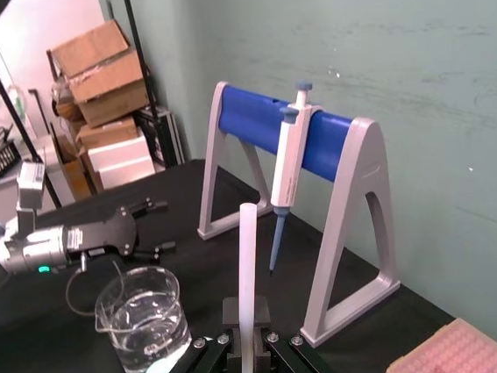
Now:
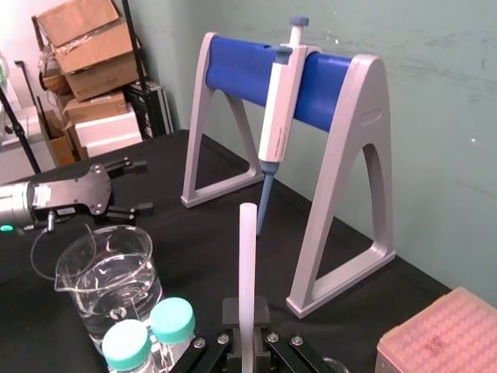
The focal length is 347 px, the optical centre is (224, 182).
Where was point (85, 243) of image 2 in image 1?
[118, 284]
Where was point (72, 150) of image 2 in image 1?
[84, 172]
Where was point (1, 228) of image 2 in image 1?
[39, 269]
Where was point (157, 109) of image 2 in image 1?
[167, 134]
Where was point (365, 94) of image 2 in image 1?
[364, 152]
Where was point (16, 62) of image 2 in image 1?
[29, 91]
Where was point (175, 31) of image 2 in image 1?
[183, 60]
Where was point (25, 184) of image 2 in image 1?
[60, 228]
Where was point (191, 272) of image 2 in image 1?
[211, 304]
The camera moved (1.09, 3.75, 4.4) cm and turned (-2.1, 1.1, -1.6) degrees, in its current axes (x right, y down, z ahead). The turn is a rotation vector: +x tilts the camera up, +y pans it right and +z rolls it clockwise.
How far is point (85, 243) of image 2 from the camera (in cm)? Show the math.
In image 1: (118, 284)
Lens distortion: small
With the camera's turn undone = (118, 284) rotated by (2.1, -1.1, 1.6) degrees = (109, 268)
Shift in y = 268 - 243 = 25 px
Pixels from centre = 268 - 182 = 86 px
Depth = (focal length × move down - pixels from centre × move ahead) / shift = (347 × 3.75 - 86 × 4.4) / 25 = (1301.25 - 378.4) / 25 = 922.85 / 25 = 36.9 cm
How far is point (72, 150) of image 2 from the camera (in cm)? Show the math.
In image 1: (84, 172)
Lens distortion: small
With the camera's turn undone = (84, 172) rotated by (2.1, -1.1, 1.6) degrees = (76, 155)
Shift in y = 155 - 150 = 5 px, too small to triangulate
Depth ≈ 215.0 cm
